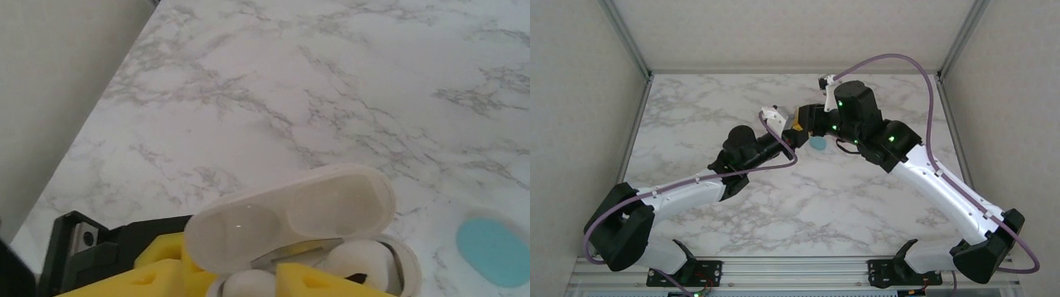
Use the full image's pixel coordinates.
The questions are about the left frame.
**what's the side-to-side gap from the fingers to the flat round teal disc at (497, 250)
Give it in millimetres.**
The side-to-side move that centers the gripper on the flat round teal disc at (497, 250) is 222 millimetres right.

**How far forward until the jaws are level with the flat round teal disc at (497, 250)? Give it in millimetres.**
In the pointing direction, the distance still to close between the jaws and the flat round teal disc at (497, 250) is 173 millimetres.

